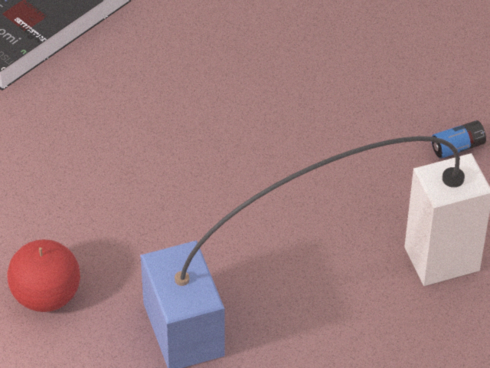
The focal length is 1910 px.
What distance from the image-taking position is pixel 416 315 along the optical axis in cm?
182.5

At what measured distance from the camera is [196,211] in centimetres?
190.4

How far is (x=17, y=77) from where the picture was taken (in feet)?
6.614

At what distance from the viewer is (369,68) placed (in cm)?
202.9

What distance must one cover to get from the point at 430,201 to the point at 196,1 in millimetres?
457

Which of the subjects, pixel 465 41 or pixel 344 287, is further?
pixel 465 41

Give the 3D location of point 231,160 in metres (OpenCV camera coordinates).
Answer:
(-0.014, -0.024, 1.947)

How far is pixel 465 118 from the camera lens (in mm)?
1985

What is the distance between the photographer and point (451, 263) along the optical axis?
183.0 centimetres

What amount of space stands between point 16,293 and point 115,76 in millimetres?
323

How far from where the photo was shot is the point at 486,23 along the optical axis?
2073 mm

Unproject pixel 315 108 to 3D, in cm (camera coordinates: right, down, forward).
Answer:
(7.4, -7.9, 199.3)

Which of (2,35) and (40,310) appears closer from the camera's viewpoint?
(40,310)

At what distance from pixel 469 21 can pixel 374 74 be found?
0.437 feet

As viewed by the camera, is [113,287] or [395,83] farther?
[395,83]

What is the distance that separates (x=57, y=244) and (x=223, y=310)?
18.2 centimetres

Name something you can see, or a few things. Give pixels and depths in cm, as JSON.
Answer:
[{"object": "battery", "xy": [460, 138], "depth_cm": 193.6}]

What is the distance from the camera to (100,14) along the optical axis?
6.776 ft
